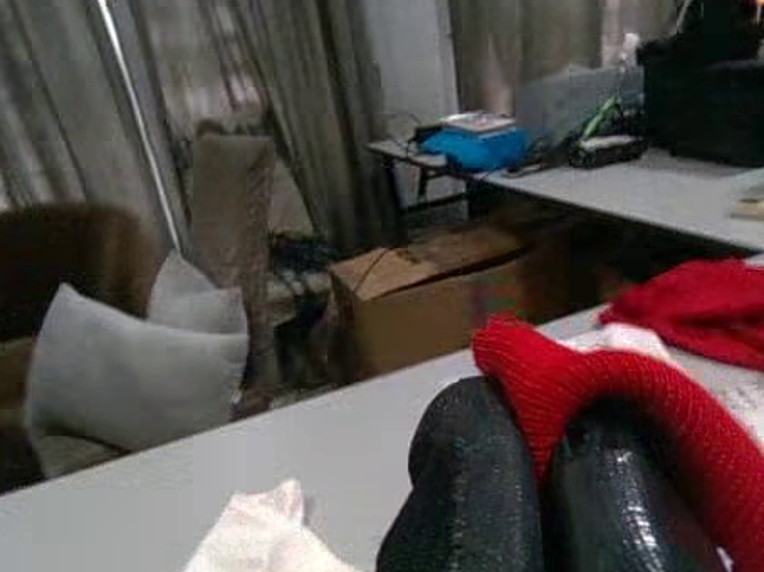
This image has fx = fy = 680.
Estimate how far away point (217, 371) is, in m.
1.067
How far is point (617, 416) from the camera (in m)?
0.079
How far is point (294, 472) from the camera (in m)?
0.536
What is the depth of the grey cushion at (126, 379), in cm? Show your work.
Physical span ≈ 33.9 cm
Opposite edges: (35, 355), (231, 408)
Apparent span = √((231 - 35)² + (408 - 355)²) = 203 px
Distance from the camera = focal length · physical span / apparent span = 680 · 33.9 / 203 = 113.6 cm
